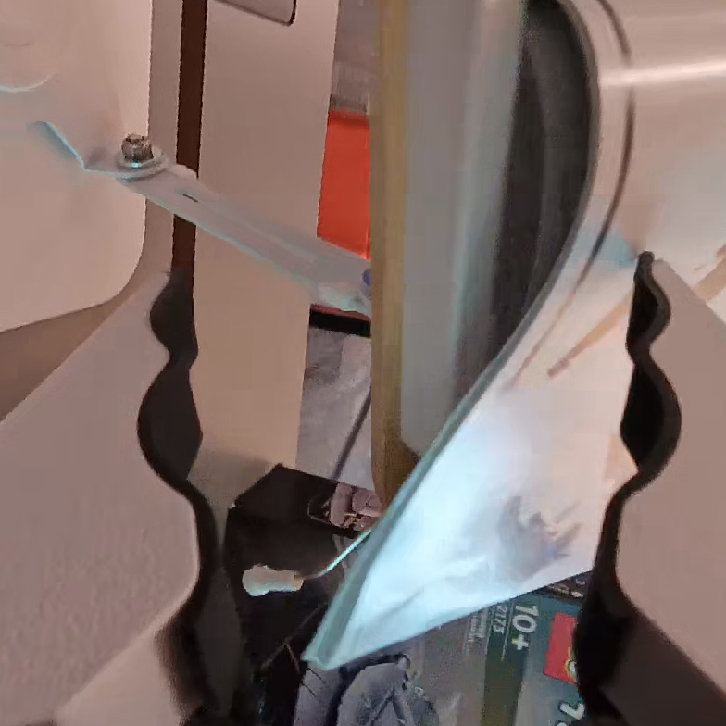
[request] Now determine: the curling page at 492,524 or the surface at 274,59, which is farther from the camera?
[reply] the surface at 274,59
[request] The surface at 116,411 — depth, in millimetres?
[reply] about 95 mm
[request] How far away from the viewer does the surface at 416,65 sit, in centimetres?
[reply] about 14.7 cm
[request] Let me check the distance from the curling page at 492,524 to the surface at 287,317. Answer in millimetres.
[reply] about 345 mm
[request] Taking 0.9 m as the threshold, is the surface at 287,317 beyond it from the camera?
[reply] no
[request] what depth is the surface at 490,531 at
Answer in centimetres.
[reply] about 19.1 cm
